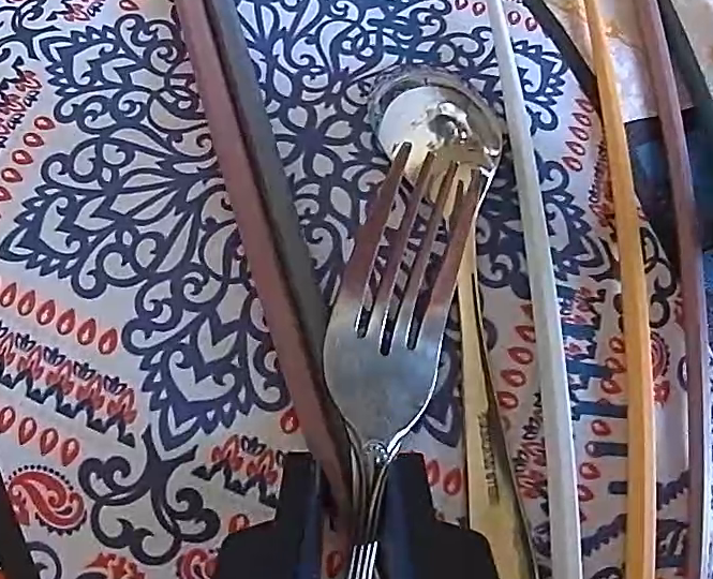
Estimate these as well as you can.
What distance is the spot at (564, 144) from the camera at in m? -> 0.159 m
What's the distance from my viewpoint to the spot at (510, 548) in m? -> 0.128 m
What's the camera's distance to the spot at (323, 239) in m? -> 0.144 m
